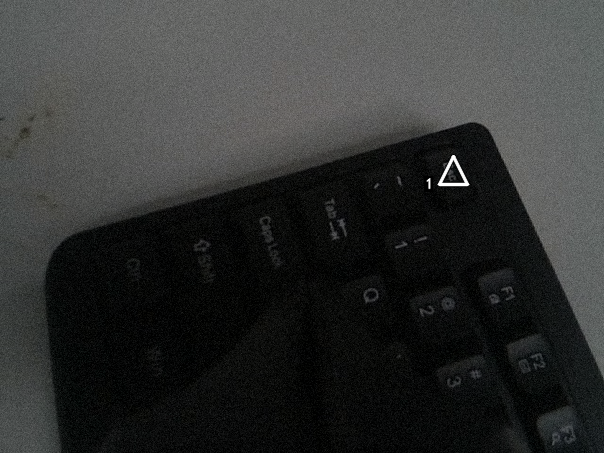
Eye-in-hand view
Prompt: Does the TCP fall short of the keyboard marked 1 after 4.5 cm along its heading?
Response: Nope.

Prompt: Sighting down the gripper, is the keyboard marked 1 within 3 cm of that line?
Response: Nope.

